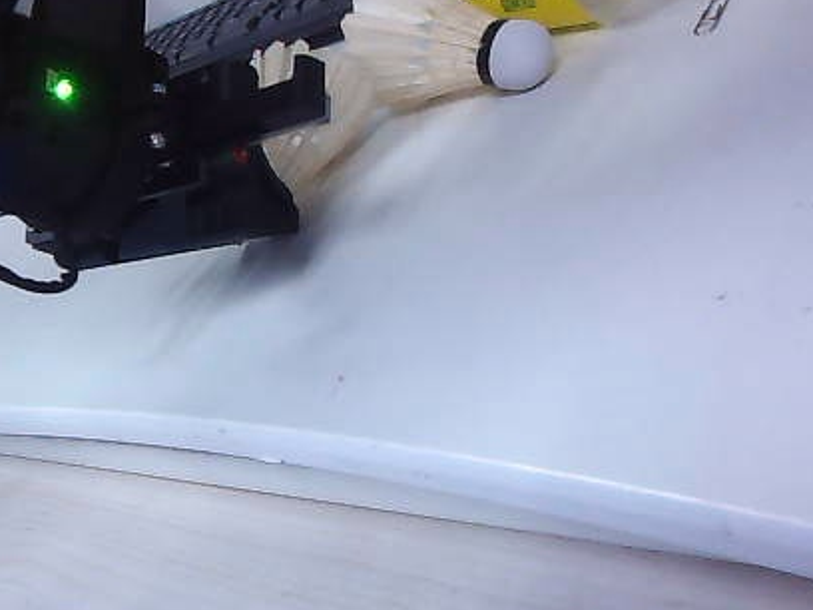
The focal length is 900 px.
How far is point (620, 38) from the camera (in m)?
0.366
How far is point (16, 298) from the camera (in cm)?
50.7
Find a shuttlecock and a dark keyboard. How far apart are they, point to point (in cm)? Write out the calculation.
Shuttlecock: pixel (429, 44), depth ≈ 37.7 cm
Dark keyboard: pixel (301, 2), depth ≈ 57.3 cm
Difference in the image plane ≈ 11.5 cm
Depth difference = 57.3 - 37.7 = 19.6 cm
Distance = sqrt(difference in the image plane^2 + depth difference^2) = sqrt(11.5^2 + 19.6^2) = 22.7 cm
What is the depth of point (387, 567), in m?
0.300
